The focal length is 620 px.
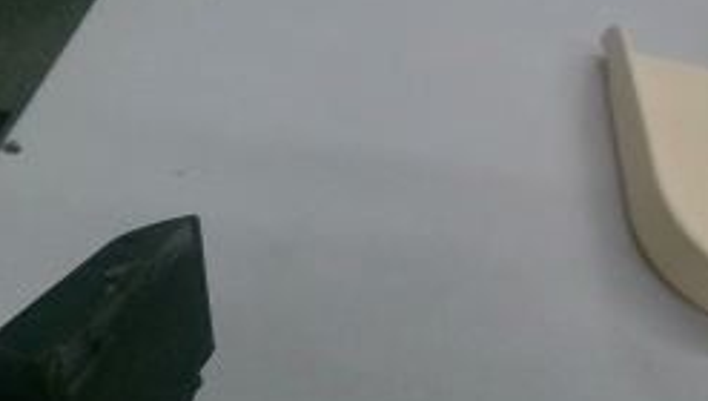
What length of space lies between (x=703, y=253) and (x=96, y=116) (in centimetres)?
15.2

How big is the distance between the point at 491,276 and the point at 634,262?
1.56 inches

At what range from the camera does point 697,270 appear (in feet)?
0.45

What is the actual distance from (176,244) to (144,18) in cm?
12.7

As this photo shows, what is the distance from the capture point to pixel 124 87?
0.17 m

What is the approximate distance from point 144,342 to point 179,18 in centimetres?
14.0

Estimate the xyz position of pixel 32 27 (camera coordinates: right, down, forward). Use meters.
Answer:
(-0.617, -0.333, 1.283)

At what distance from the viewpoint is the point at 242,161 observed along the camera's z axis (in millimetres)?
161

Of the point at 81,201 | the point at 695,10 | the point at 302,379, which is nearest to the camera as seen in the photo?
the point at 302,379

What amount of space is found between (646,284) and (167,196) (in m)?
0.12

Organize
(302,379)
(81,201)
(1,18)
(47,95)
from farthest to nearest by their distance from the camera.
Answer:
1. (1,18)
2. (47,95)
3. (81,201)
4. (302,379)

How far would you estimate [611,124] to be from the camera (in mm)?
184

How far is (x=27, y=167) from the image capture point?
6.08 inches

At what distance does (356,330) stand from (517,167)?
6.8 cm

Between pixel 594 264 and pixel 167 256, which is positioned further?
pixel 594 264

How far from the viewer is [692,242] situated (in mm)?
136

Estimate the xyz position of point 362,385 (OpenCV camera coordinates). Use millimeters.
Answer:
(2, 38, 127)

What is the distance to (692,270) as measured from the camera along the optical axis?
5.46 inches

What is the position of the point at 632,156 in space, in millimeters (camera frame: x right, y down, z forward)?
(78, -12, 168)

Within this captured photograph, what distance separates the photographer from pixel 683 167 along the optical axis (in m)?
0.17

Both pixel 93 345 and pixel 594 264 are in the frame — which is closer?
pixel 93 345

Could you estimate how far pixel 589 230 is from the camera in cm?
15.8

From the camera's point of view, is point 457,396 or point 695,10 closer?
point 457,396
